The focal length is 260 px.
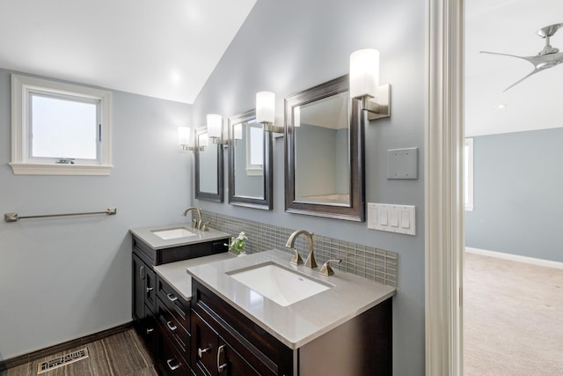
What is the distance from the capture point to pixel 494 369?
1.92m

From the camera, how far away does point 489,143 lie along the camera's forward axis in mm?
4676

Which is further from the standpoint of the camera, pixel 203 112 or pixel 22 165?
pixel 203 112

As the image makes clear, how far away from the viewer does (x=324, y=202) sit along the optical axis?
1.46 metres

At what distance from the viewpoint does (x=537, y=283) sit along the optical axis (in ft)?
11.5

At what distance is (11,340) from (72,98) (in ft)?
6.71

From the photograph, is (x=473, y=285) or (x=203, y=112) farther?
(x=473, y=285)

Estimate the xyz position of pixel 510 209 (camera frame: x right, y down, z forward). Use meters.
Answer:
(3.92, 0.36, 4.45)

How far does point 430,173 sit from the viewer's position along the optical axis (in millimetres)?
1023

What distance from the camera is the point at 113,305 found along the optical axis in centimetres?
249

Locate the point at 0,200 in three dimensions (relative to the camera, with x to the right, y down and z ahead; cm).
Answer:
(-215, 9, 199)

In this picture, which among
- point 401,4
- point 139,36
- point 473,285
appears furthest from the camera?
point 473,285

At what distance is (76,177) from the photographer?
229 centimetres

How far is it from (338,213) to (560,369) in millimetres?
2172

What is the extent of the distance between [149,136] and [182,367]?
6.87ft

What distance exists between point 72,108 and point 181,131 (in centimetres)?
93

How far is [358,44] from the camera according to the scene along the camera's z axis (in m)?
1.29

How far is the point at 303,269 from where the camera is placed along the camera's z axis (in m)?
1.39

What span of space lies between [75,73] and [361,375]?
291 cm

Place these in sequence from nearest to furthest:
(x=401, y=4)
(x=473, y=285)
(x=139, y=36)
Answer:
(x=401, y=4) < (x=139, y=36) < (x=473, y=285)

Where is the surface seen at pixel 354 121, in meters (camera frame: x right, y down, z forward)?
(0.36, -0.33, 1.28)

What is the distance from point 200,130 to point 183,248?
1.27 meters

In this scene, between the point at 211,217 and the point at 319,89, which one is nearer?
the point at 319,89
